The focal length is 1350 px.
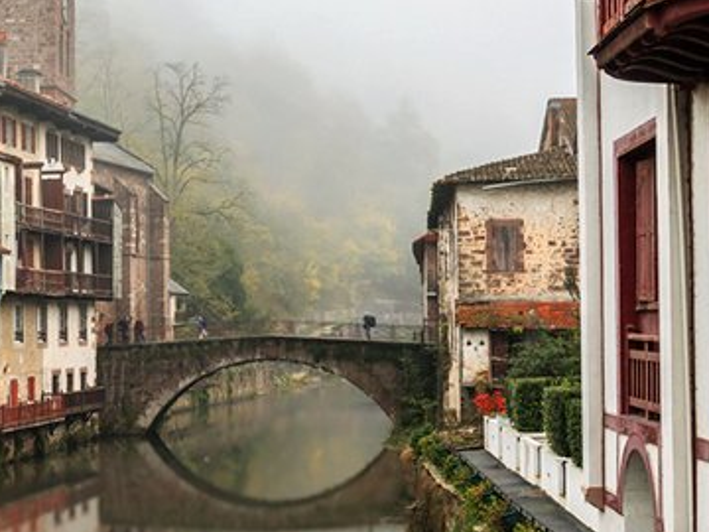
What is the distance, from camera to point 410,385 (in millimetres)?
46210

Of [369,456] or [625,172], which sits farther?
[369,456]

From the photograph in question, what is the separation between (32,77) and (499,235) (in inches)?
1044

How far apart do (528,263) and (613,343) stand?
24615 mm

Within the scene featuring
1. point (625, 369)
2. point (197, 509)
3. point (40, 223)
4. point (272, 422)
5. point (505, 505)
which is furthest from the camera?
point (272, 422)

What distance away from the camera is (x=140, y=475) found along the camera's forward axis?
4077 cm

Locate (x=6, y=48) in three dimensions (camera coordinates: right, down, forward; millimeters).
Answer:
(-16572, -10390, 63945)

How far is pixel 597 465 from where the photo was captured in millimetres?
13118

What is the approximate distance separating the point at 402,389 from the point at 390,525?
14.5 meters

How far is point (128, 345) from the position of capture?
165 feet

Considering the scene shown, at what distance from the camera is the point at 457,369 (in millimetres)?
37635

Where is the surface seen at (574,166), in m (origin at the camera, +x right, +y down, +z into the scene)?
(5.86, -2.65, 36.84)

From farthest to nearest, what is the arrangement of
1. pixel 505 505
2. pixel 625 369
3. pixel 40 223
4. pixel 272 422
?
pixel 272 422, pixel 40 223, pixel 505 505, pixel 625 369

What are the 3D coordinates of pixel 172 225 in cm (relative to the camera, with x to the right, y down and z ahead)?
(-1059, -235, 7823)

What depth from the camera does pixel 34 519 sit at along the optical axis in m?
32.3

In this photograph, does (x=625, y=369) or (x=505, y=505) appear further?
(x=505, y=505)

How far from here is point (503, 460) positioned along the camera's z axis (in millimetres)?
26479

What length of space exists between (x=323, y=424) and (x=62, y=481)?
2323 cm

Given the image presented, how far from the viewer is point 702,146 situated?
9657 mm

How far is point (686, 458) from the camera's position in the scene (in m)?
10.0

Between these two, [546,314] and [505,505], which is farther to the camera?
[546,314]

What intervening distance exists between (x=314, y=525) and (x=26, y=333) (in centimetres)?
1636

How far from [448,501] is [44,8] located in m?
44.9
